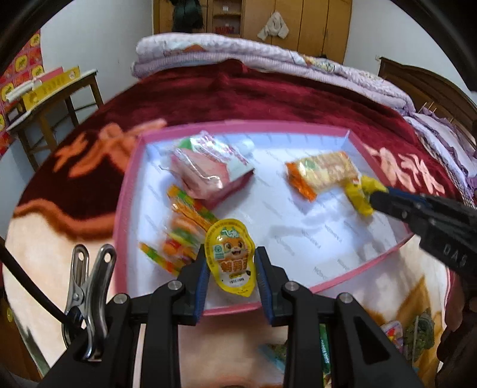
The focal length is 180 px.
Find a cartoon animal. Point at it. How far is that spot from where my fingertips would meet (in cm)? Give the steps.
Where the fingertips would meet: pixel (230, 251), depth ≈ 13.1 cm
Cartoon animal: pixel (231, 254), depth ≈ 10.6 cm
Forward = object depth - fingertip depth = 10.6 - 13.1 = -2.5 cm
Right of the fingertips ≈ 0.1 cm
Down from the fingertips ≈ -0.5 cm
Distance = √(forward² + right² + down²) = √((-2.5)² + 0.1² + (-0.5)²) = 2.6 cm
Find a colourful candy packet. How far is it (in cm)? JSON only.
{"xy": [179, 236], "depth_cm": 11.8}
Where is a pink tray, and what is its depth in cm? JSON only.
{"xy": [328, 284], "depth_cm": 10.1}
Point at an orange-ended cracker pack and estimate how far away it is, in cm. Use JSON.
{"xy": [322, 173], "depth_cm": 16.4}
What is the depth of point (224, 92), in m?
0.355
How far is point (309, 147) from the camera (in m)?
0.222
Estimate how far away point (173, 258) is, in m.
0.112
